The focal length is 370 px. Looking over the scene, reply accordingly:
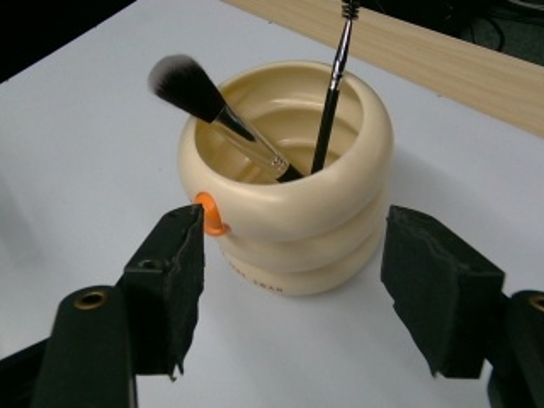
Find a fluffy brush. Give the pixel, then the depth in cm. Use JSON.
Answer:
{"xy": [191, 87], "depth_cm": 16.2}

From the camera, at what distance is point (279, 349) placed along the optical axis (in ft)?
0.68

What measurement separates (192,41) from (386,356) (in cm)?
36.4

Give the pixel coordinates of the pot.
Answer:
[298, 170]

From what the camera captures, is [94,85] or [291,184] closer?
[291,184]

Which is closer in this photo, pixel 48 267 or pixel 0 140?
pixel 48 267

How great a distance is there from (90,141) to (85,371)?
33.7cm

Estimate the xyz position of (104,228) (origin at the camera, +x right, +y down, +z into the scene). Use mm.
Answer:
(-130, 19, 281)

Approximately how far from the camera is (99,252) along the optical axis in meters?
0.27

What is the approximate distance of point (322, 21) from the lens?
0.42 metres

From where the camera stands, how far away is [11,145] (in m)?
0.36

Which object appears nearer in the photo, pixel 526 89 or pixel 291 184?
pixel 291 184

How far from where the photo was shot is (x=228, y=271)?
0.24 metres

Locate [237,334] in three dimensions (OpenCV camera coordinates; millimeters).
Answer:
(-21, 77, 218)

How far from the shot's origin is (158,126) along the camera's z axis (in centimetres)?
33.5

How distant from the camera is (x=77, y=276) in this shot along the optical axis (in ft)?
0.86

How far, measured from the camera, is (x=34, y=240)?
289 millimetres

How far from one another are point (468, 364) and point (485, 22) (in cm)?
180.2

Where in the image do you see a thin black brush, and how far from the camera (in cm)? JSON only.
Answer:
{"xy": [332, 87], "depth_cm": 18.2}

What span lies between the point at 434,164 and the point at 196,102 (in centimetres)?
17.5
